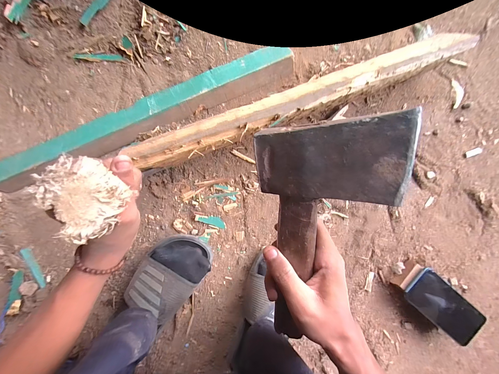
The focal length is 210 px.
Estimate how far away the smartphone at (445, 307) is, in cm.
42.1
